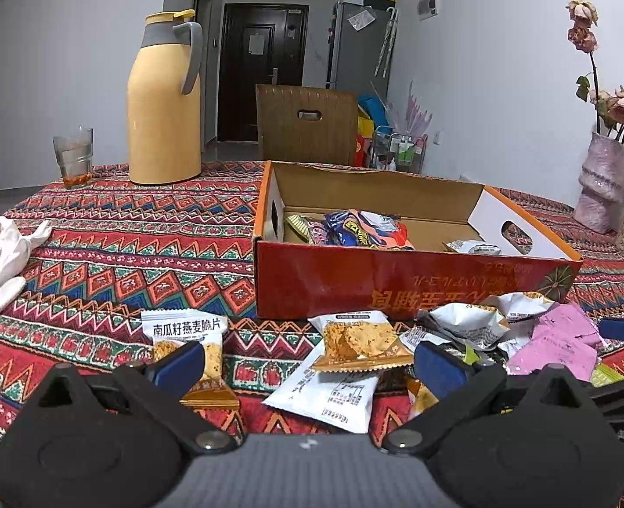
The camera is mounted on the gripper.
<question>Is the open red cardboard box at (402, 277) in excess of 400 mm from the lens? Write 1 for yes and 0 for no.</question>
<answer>0</answer>
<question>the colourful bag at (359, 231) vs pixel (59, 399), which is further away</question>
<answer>the colourful bag at (359, 231)</answer>
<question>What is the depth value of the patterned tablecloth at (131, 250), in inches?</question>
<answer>12.8 in</answer>
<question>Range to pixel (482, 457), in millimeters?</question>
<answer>48 mm</answer>
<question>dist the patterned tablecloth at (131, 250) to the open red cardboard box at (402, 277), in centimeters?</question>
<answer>28.2 cm</answer>
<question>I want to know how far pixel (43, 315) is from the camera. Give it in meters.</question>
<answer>0.216 m</answer>
